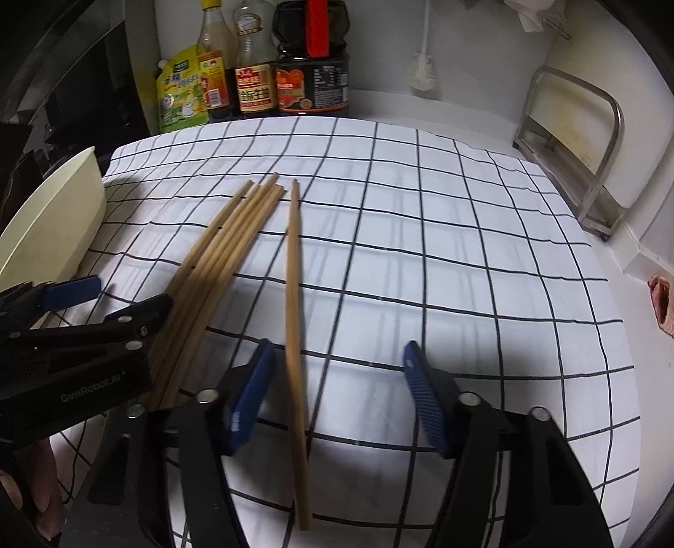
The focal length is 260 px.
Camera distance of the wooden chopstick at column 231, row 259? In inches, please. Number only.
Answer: 6.1
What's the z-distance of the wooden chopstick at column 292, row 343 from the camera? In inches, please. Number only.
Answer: 4.9
